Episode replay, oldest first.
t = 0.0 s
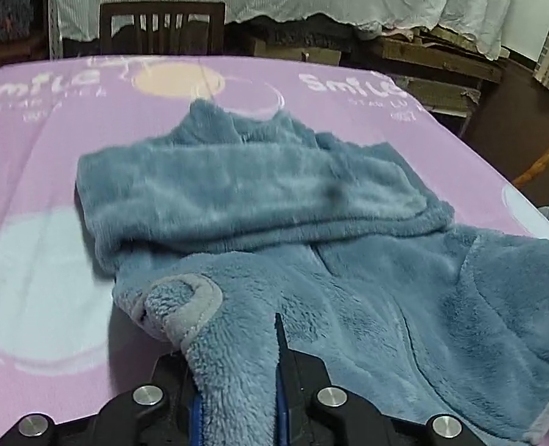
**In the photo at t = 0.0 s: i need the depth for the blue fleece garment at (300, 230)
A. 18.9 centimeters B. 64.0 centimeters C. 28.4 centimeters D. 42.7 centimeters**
C

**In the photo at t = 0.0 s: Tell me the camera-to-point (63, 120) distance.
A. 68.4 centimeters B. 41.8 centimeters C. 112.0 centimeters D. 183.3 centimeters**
B

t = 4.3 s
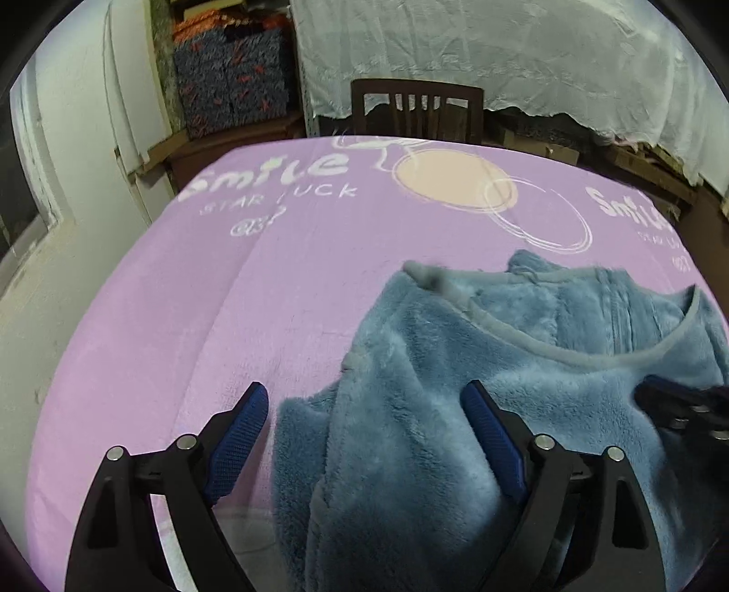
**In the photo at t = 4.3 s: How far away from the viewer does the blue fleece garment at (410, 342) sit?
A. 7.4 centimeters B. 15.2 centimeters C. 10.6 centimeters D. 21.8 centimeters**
C

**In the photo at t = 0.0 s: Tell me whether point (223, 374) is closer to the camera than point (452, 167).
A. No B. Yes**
B

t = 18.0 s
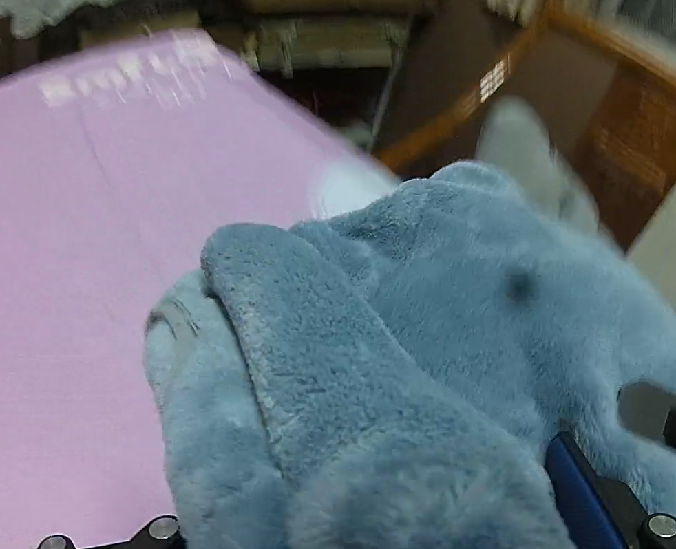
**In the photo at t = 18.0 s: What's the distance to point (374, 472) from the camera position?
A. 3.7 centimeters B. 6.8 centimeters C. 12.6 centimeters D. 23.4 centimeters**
B

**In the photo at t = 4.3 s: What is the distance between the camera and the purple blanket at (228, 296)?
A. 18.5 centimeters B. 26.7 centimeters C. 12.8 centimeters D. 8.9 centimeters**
A

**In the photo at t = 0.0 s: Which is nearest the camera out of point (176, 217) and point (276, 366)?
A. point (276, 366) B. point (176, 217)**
A

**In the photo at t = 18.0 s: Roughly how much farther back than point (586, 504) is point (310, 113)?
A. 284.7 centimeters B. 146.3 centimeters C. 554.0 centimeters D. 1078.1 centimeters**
B

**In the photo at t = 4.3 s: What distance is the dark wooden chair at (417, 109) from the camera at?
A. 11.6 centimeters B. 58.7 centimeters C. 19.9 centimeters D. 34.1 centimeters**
B

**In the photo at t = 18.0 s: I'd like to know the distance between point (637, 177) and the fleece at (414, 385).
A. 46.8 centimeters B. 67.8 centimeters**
B

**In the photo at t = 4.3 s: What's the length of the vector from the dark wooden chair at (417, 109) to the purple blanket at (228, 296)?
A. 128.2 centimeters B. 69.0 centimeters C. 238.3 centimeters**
B

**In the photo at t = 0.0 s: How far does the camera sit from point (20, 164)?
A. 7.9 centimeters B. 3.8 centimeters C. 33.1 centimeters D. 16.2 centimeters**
C

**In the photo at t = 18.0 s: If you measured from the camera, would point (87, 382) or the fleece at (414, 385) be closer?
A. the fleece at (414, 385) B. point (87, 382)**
A

